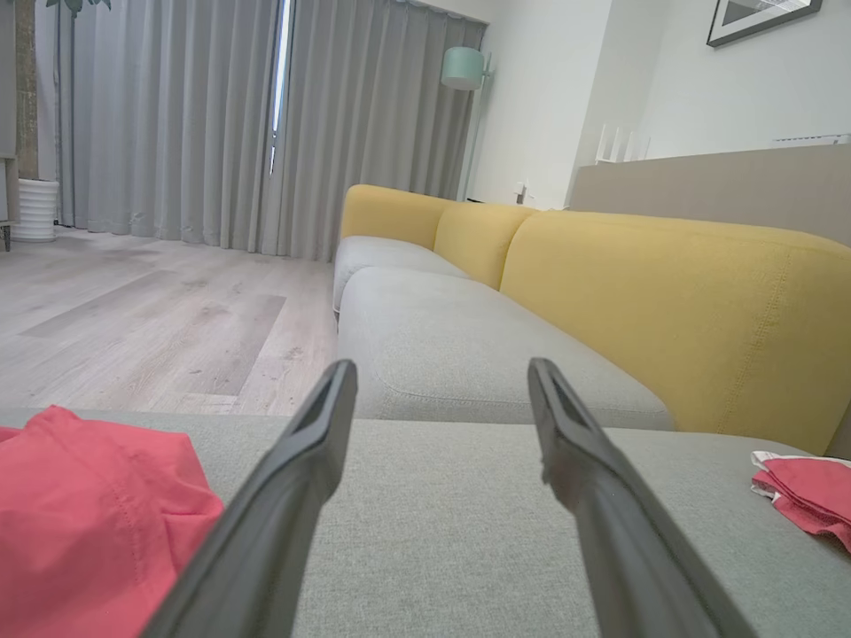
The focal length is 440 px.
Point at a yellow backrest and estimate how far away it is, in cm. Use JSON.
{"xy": [732, 311], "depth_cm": 73.8}
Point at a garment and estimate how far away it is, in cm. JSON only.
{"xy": [54, 525], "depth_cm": 18.0}
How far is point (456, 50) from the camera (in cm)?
282.3
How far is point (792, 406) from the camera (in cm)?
73.8
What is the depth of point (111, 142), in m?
2.931
